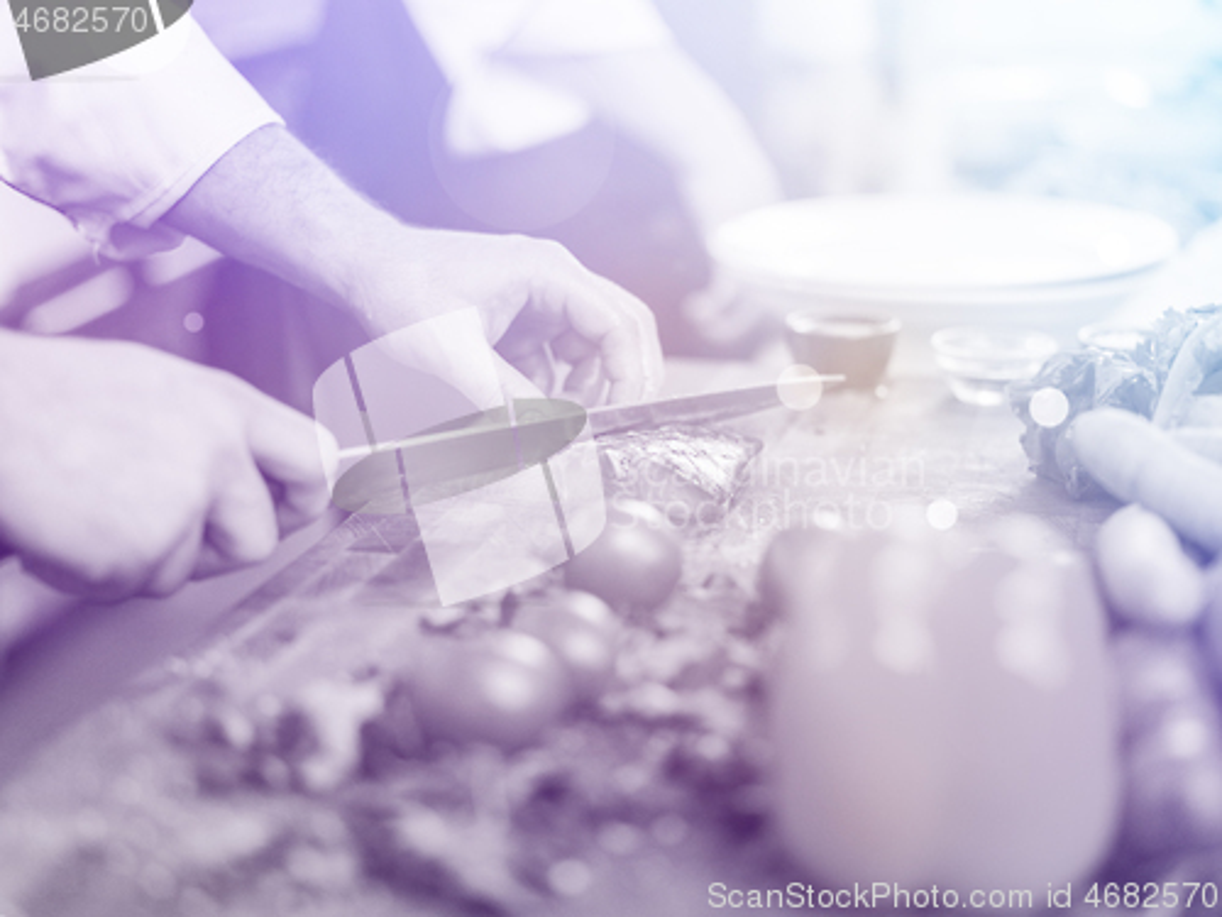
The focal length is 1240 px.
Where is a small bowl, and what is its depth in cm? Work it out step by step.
Position in the image: (988, 360)
Edges: (939, 368), (1054, 353)
Span in pixels = √((1054 - 939)² + (368 - 353)²) = 116 px
Actual span ≈ 6.3 cm
Distance = focal length · actual span / span in pixels = 1240 · 6.3 / 116 = 67.3 cm
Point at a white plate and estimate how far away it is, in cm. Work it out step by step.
Position in the image: (939, 245)
Edges: (714, 245), (1174, 245)
Span in pixels = 1174 - 714 = 460 px
Actual span ≈ 25.5 cm
Distance = focal length · actual span / span in pixels = 1240 · 25.5 / 460 = 68.7 cm
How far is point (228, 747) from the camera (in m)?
0.52
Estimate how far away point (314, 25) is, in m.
0.70
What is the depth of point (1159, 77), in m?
0.65
